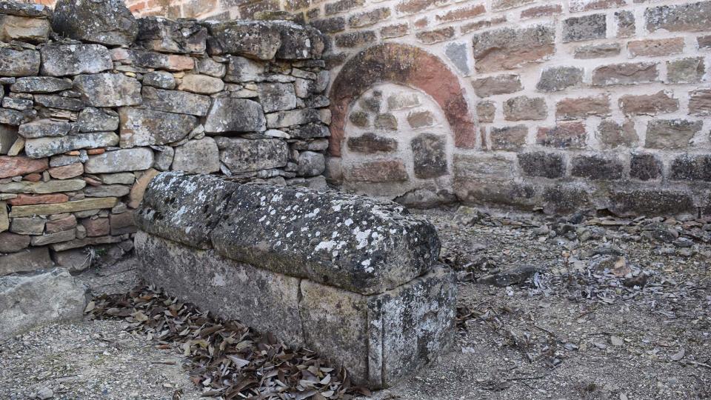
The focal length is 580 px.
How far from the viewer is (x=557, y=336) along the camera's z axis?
2533mm

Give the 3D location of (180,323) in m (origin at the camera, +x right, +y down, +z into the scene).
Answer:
(-0.84, 0.59, 2.79)

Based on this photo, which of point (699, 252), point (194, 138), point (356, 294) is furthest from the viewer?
point (194, 138)

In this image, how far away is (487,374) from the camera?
2.31m

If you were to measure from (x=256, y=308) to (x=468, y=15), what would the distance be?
259 cm

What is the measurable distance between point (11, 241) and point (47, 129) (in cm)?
68

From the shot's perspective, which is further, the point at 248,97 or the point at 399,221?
the point at 248,97

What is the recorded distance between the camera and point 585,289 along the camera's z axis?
9.57 ft

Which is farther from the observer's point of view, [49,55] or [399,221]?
[49,55]

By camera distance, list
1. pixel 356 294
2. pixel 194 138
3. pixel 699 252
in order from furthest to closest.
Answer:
pixel 194 138 > pixel 699 252 > pixel 356 294

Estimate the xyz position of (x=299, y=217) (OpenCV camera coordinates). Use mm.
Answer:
(-233, 72, 2424)

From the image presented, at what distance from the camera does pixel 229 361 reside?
2391mm

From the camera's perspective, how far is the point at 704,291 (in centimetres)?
277

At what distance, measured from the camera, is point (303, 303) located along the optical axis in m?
2.34

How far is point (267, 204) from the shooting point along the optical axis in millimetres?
2592

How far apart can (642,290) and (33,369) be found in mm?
2772

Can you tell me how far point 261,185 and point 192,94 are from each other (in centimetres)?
151

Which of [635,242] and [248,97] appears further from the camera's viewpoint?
[248,97]

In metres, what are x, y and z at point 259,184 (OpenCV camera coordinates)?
(-0.46, -0.07, 2.80)

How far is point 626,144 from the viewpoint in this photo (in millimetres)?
3594

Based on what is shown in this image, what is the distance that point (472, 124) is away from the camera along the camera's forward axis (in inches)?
163

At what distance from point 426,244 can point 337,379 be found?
2.03 feet

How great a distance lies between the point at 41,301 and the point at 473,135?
2877 millimetres
